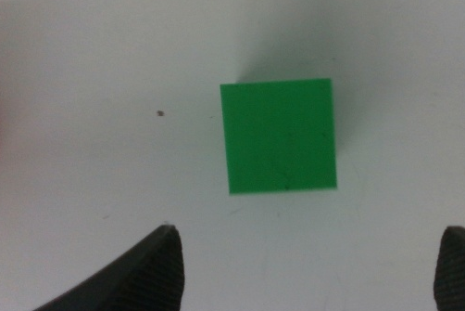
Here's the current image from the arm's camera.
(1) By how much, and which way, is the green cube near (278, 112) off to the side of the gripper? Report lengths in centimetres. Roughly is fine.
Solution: 1 left
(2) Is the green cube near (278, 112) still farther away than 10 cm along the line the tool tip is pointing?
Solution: no
